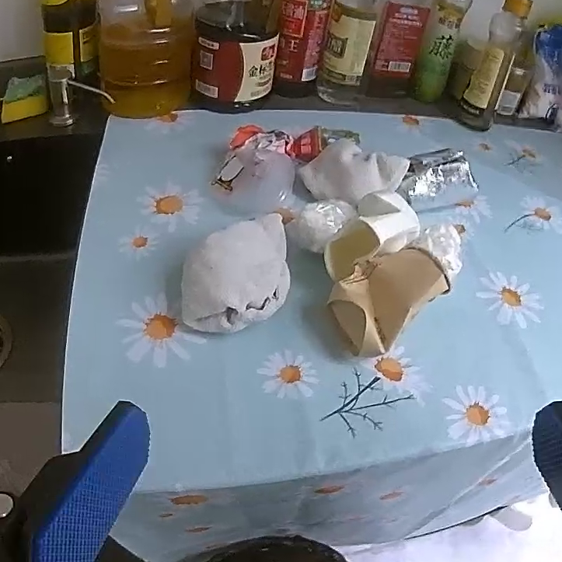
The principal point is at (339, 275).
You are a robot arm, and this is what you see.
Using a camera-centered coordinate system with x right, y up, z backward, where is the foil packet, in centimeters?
[9.1, 9.1, -44.6]

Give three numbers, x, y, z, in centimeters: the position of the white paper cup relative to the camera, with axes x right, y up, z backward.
[2.0, 2.5, -33.2]

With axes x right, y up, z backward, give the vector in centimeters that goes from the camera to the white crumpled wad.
[-7.5, -0.7, -32.1]

